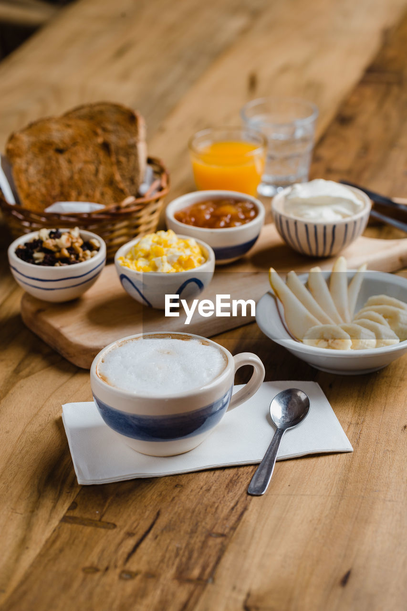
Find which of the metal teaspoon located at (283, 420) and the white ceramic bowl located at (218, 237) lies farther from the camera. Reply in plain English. The white ceramic bowl is deeper.
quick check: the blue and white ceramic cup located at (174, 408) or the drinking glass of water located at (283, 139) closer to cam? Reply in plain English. The blue and white ceramic cup, I think.
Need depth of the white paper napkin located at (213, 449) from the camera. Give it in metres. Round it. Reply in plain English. Approximately 0.65 m.
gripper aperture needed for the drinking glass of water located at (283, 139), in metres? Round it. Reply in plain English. I'd say 0.08 m.
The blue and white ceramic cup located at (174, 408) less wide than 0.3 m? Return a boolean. True
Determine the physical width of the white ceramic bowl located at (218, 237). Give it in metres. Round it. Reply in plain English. It measures about 0.09 m.
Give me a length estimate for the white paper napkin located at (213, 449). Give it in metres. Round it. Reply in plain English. It comes to about 0.19 m.
